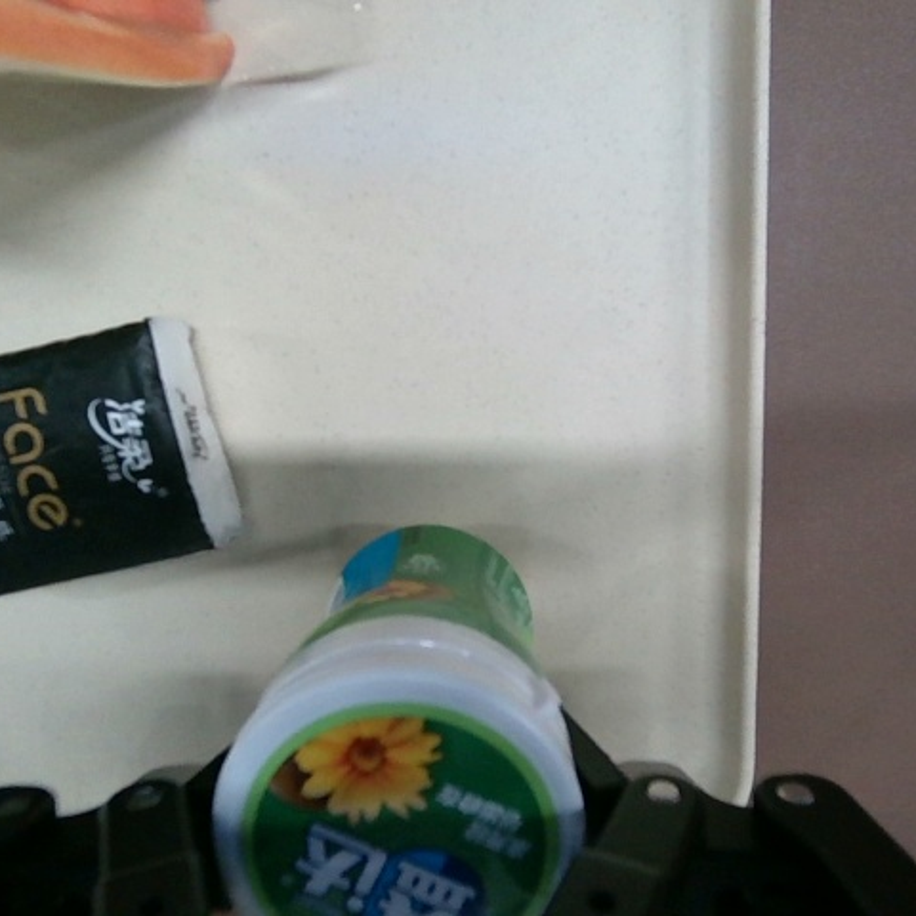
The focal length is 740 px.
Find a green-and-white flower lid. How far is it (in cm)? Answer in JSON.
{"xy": [405, 773], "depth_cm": 10.4}
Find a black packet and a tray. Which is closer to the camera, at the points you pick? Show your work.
Black packet: at (48, 458), depth ≈ 15.9 cm
Tray: at (485, 287), depth ≈ 18.0 cm
Depths: 15.9 < 18.0
Closer to the camera: black packet
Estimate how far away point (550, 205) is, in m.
0.177
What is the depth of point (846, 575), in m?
0.192
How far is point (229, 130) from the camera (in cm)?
17.5
